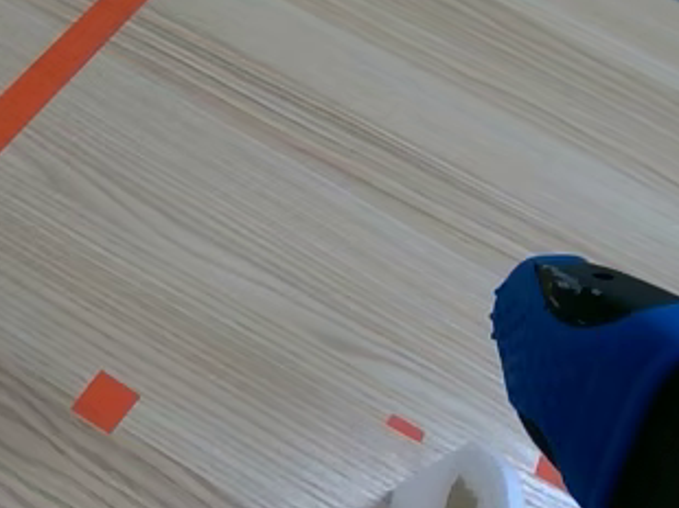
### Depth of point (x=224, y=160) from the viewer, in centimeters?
Looks like 39.7 cm.

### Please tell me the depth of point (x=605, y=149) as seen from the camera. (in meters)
Estimated at 0.461 m.

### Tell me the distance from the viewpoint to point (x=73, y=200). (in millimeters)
365 mm or so.

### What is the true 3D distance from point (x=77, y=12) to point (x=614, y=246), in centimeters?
roughly 28.7 cm

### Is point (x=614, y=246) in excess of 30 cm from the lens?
yes

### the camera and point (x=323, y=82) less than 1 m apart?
yes

